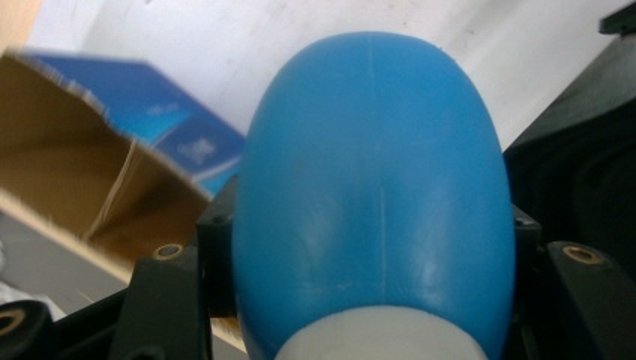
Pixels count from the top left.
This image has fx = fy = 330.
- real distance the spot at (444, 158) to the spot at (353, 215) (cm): 2.2
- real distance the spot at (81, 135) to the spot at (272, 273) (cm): 36.3
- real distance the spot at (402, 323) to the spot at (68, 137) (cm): 37.4
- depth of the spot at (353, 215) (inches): 2.5
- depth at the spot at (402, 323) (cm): 5.6
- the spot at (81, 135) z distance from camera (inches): 13.1
